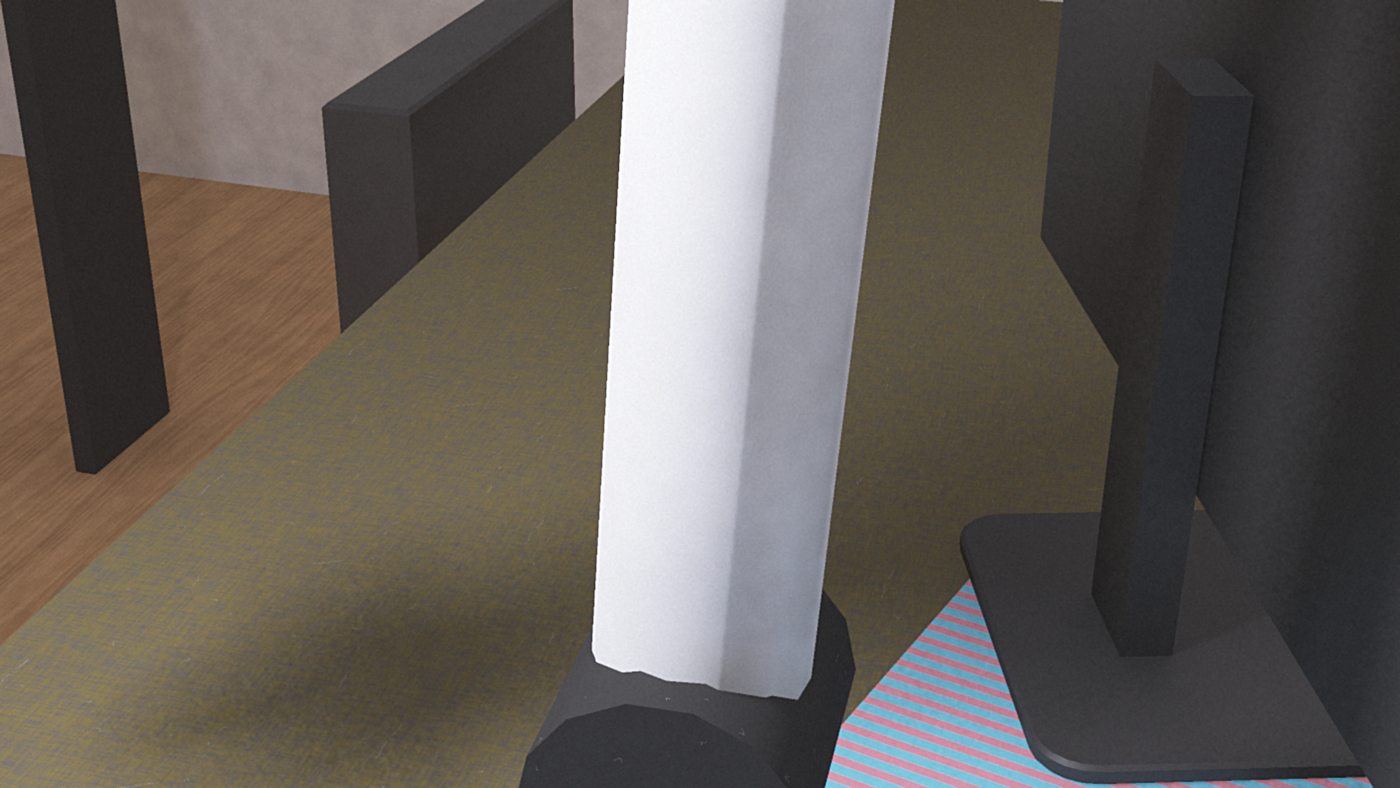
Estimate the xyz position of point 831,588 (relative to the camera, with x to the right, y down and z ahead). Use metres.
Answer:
(0.067, 0.099, 0.927)

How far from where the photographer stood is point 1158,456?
0.809 meters

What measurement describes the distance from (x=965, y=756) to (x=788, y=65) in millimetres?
428

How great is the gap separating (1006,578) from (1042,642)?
5.8 centimetres

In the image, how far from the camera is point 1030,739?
80.2cm

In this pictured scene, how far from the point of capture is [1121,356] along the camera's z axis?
84.5 centimetres

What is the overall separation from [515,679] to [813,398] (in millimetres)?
383

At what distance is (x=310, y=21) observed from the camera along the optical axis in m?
3.893

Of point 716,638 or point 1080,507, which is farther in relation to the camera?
point 1080,507

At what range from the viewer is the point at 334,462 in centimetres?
104.4

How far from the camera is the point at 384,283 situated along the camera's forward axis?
162.8cm

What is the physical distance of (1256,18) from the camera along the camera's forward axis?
29.05 inches

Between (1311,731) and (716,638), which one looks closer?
(716,638)

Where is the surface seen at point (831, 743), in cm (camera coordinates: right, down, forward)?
(4.2, 11.2, 58.8)

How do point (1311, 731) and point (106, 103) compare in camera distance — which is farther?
point (106, 103)

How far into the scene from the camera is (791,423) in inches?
20.15

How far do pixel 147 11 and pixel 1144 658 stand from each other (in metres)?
3.591

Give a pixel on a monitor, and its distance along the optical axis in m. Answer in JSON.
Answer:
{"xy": [1221, 402], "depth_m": 0.787}
